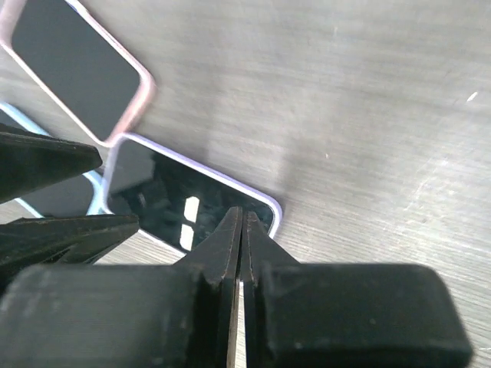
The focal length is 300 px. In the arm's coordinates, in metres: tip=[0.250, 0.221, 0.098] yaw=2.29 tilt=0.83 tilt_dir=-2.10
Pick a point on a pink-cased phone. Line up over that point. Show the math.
Pink-cased phone: at (146, 88)
Spot straight below the gripper: (275, 199)
Error right in the picture ≈ -0.100 m
Error up in the picture ≈ 0.082 m
Picture right, in the arm's axes = (cos(yaw), sin(yaw)) = (cos(2.29), sin(2.29)) = (-0.659, 0.752)
Picture up, in the arm's axes = (-sin(yaw), cos(yaw)) = (-0.752, -0.659)
Move = error right × picture right + error up × picture up = -0.100 × (-0.659, 0.752) + 0.082 × (-0.752, -0.659) = (0.004, -0.129) m
Goal = tip + move = (0.250, 0.221) + (0.004, -0.129) = (0.254, 0.092) m
Distance to move = √(0.004² + (-0.129)²) = 0.129 m
Lined up to begin with (within 0.02 m)? 0.129 ≥ 0.02, so no
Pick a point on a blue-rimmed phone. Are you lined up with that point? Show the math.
Blue-rimmed phone: at (72, 197)
Spot straight below the gripper: (275, 199)
Error right in the picture ≈ -0.185 m
Error up in the picture ≈ -0.007 m
Picture right, in the arm's axes = (cos(yaw), sin(yaw)) = (cos(2.29), sin(2.29)) = (-0.659, 0.752)
Picture up, in the arm's axes = (-sin(yaw), cos(yaw)) = (-0.752, -0.659)
Move = error right × picture right + error up × picture up = -0.185 × (-0.659, 0.752) + (-0.007) × (-0.752, -0.659) = (0.127, -0.135) m
Goal = tip + move = (0.250, 0.221) + (0.127, -0.135) = (0.377, 0.086) m
Distance to move = √(0.127² + (-0.135)²) = 0.185 m
Lined up (within 0.02 m)? 0.185 ≥ 0.02, so no
